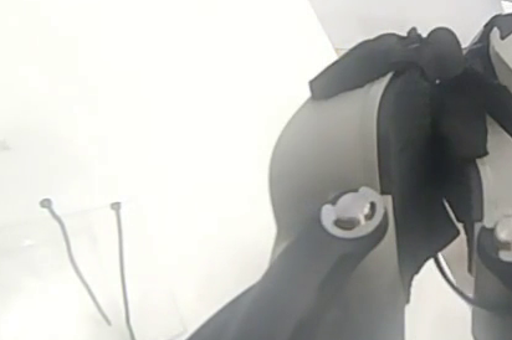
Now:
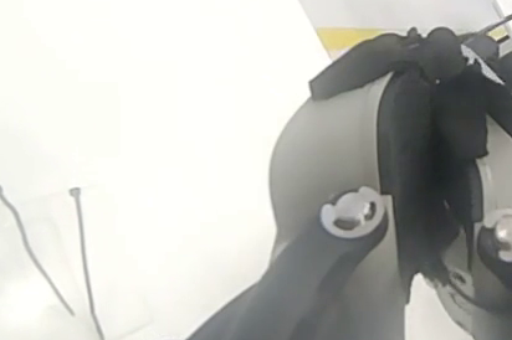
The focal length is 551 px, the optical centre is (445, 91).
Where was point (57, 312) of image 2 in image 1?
[96, 321]
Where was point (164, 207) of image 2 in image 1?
[193, 222]
